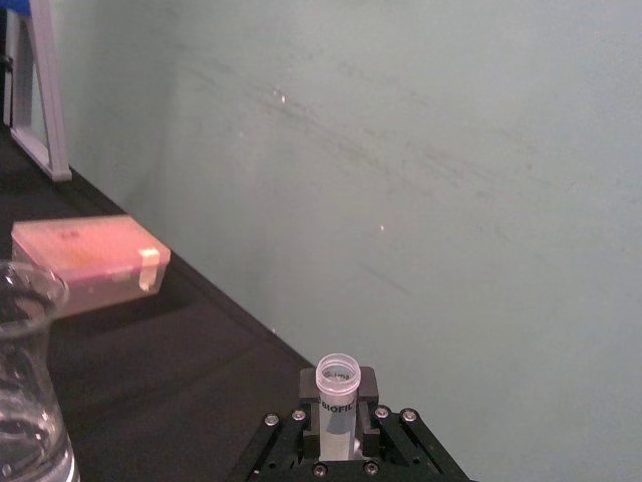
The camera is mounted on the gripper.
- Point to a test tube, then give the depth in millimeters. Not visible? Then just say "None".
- column 337, row 378, 151 millimeters
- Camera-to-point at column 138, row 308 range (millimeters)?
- 401 millimeters
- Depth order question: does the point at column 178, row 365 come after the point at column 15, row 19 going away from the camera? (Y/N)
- N
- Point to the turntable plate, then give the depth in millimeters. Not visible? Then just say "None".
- None
